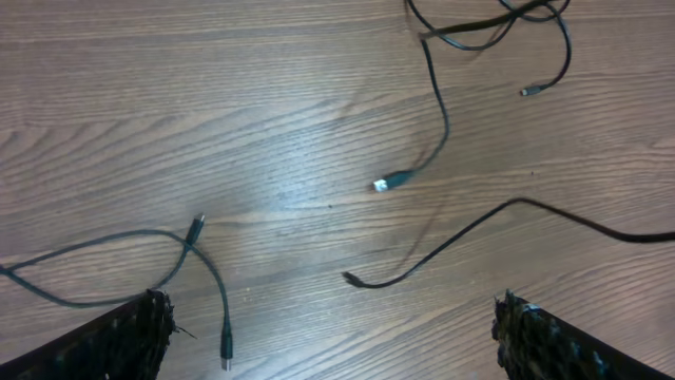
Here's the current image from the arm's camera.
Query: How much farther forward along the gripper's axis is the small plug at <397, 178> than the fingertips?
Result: Approx. 12.8 inches
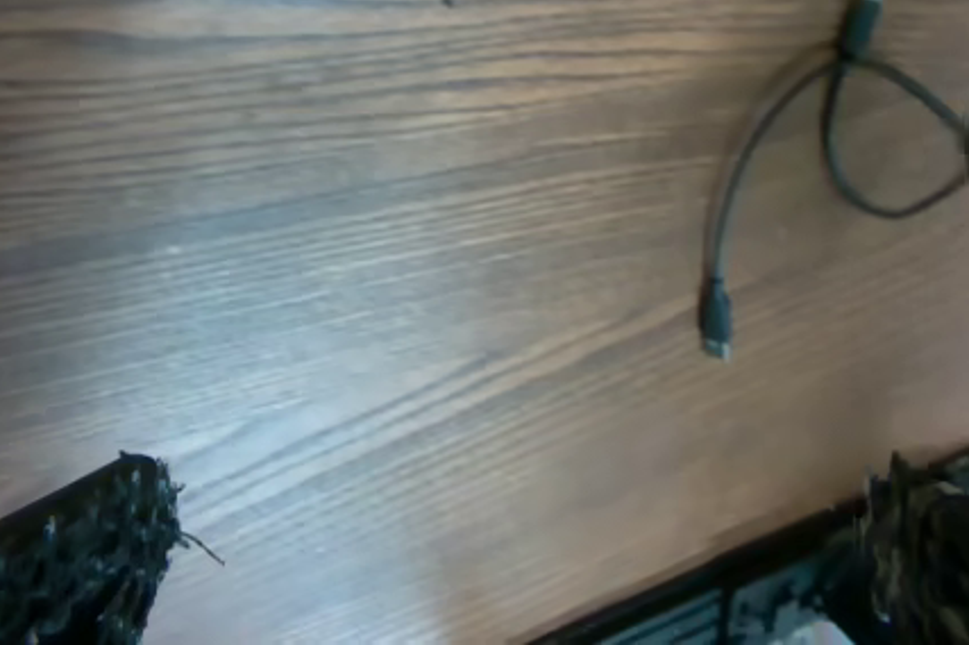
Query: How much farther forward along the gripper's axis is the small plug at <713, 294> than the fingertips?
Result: Approx. 9.9 inches
